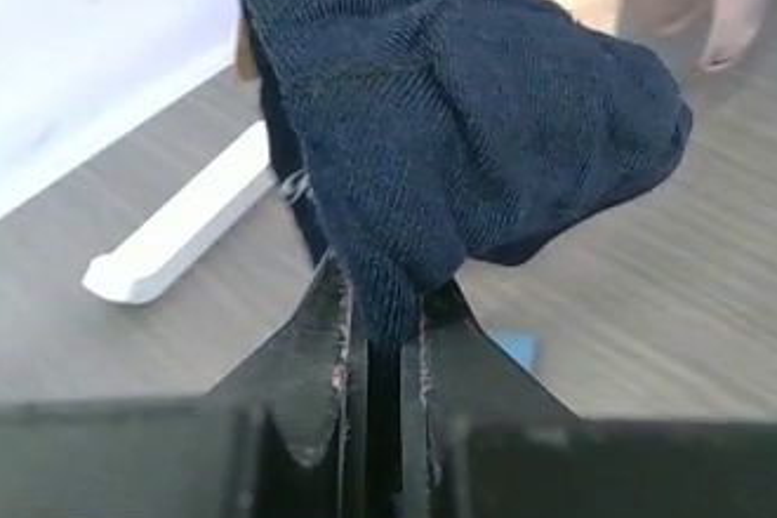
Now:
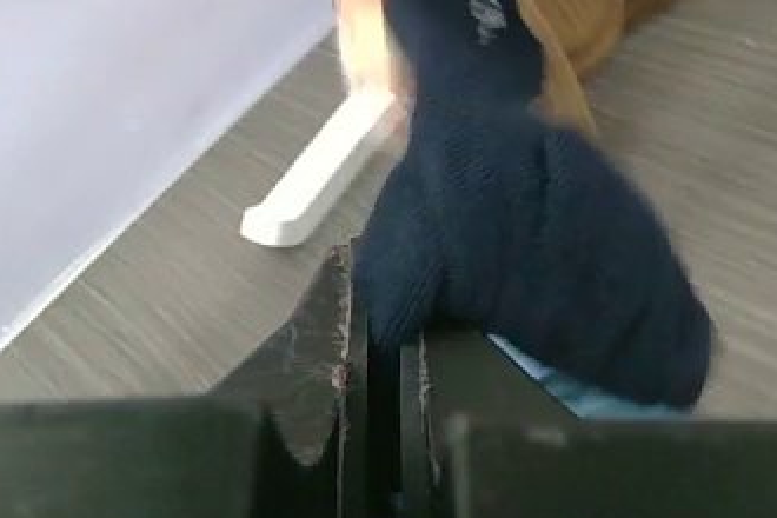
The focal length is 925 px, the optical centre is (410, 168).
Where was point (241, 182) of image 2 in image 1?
[90, 225]
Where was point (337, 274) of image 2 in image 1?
on the gripper
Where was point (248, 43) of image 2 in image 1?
[116, 77]
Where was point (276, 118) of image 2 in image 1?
[138, 163]
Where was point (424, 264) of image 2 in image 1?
moved
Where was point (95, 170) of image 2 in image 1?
out of view
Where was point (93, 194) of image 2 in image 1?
out of view
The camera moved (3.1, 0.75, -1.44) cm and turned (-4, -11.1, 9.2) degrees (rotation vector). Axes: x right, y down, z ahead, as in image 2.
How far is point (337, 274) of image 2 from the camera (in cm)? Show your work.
In image 1: it moves with the camera, so can't triangulate
Depth ≈ 13.0 cm
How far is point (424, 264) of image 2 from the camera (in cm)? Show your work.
In image 1: it moved, so can't triangulate
Depth ≈ 10.2 cm
